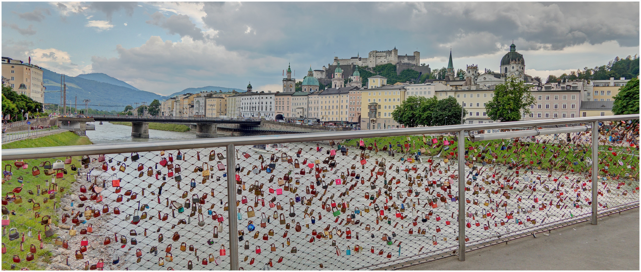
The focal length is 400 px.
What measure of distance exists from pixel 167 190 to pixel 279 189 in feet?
1.78

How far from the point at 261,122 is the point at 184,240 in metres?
51.2

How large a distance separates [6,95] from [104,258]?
43803 mm

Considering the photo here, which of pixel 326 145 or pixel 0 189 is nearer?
pixel 0 189

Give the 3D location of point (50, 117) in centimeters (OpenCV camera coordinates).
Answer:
(-2944, -205, 4350)

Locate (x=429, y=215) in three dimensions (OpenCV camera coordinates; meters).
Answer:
(0.74, 0.54, 2.71)

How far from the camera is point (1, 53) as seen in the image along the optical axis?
5.67 ft

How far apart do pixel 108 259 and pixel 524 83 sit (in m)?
62.0

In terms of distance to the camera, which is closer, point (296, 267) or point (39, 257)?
point (39, 257)

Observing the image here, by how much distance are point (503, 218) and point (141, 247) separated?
6.60 meters

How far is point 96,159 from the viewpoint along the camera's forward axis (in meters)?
1.70

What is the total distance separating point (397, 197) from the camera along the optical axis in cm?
249

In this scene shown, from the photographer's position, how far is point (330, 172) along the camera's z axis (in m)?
2.20

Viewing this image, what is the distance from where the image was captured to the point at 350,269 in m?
2.55

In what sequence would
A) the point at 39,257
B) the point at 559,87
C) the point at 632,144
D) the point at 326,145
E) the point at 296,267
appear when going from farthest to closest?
the point at 559,87, the point at 296,267, the point at 39,257, the point at 632,144, the point at 326,145

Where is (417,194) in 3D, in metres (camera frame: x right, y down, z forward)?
(0.60, 0.36, 2.46)

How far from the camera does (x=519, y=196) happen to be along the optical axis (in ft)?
10.0

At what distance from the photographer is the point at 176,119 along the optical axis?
46.6m

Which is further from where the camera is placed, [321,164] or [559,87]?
[559,87]

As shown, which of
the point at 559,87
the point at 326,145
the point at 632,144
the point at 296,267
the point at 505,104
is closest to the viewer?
the point at 326,145

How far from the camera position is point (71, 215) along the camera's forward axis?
191 cm

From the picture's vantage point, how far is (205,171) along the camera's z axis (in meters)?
1.91

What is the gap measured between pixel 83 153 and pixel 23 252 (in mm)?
1936
